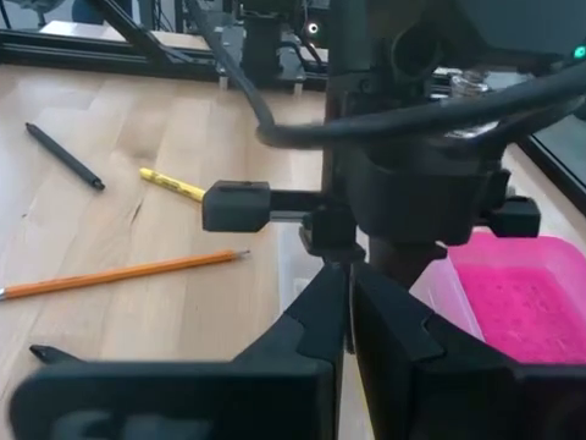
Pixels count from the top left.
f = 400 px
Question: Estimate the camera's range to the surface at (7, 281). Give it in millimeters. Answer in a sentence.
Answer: Relative to the camera, the surface at (7, 281) sits at a depth of 288 mm.

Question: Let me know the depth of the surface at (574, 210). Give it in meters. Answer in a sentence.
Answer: The distance between the lens and the surface at (574, 210) is 0.444 m.

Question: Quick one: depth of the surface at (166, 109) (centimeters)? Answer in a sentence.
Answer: From the lens, the surface at (166, 109) is about 50.2 cm away.

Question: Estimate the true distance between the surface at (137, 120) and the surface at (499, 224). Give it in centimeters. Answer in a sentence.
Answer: distance from the surface at (137, 120) to the surface at (499, 224) is roughly 41.5 cm

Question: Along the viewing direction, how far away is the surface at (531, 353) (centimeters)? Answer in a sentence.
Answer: The distance between the lens and the surface at (531, 353) is 28.7 cm.

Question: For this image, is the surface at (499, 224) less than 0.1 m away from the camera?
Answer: No

